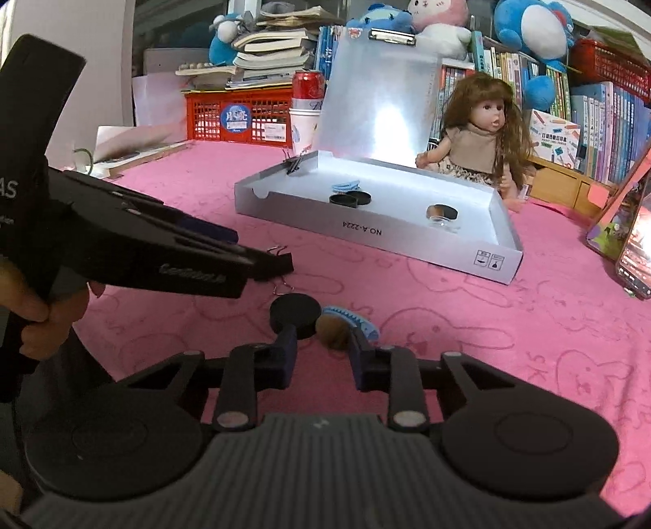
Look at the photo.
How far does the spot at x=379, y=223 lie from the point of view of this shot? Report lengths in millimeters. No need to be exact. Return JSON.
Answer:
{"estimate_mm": 268}
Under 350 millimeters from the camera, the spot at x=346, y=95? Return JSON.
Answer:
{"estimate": false}
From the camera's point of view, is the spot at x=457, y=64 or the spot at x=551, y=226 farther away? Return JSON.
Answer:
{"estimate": "spot at x=457, y=64"}
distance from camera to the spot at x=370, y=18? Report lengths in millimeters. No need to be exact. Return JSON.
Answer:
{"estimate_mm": 538}
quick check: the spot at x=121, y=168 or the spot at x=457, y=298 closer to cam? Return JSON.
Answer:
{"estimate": "spot at x=457, y=298"}
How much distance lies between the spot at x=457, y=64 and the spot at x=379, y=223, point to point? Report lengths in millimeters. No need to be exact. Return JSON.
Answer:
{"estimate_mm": 473}
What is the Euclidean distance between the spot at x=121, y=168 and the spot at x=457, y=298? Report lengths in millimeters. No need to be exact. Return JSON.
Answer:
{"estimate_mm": 620}
